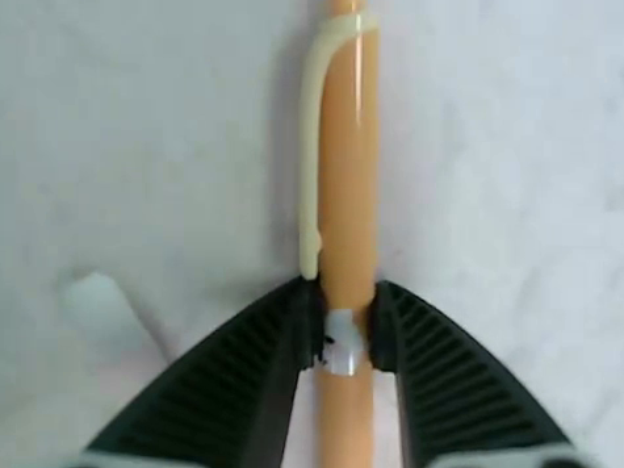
Operator: In terms of depth, which comes first from the camera: the surface at (95, 65) or the surface at (373, 464)?
Robot: surface at (95, 65)
Operator: How far is the orange pen at (350, 125) from where the picture was taken? (Unit: cm)
Robot: 11.4
Operator: Under 5 cm from the camera, the surface at (109, 108)? Answer yes or no.
Robot: no
Operator: camera to the surface at (606, 33) distance pls
(Unit: cm)
Robot: 10.6
